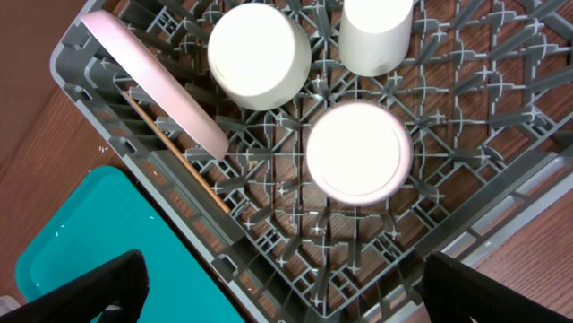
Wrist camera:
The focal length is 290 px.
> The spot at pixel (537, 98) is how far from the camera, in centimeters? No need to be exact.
32 cm.
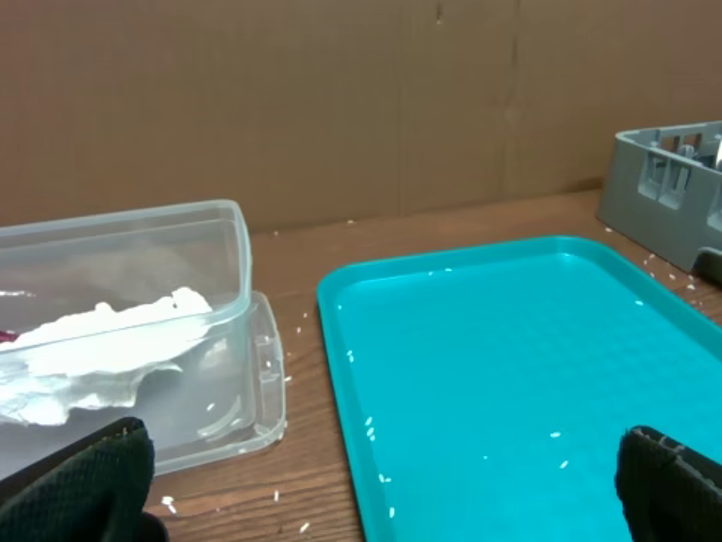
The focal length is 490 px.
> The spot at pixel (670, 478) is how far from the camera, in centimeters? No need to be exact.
8 cm.
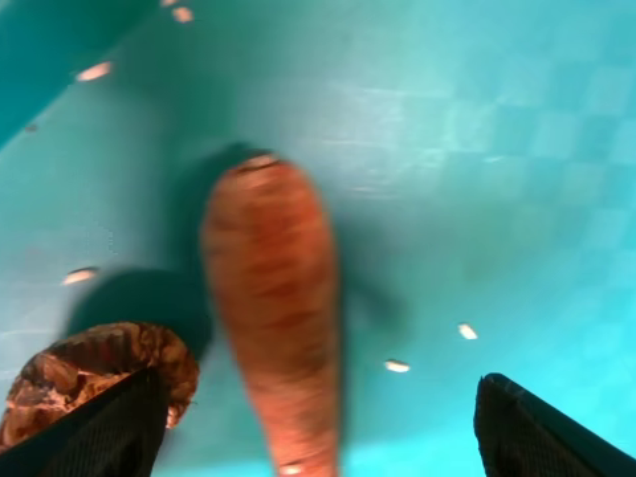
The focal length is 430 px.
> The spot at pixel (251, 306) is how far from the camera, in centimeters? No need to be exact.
9 cm.
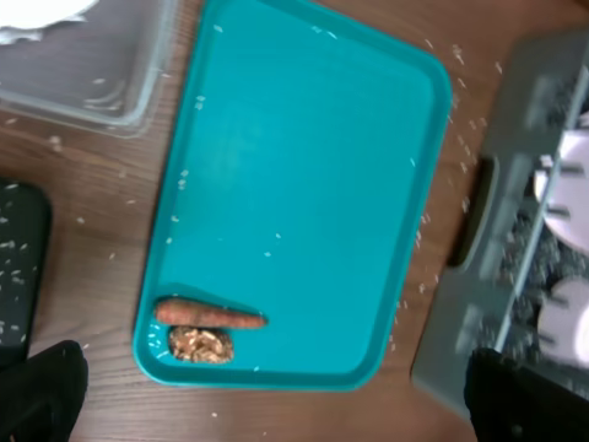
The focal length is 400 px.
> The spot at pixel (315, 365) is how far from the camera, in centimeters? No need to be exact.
49 cm.
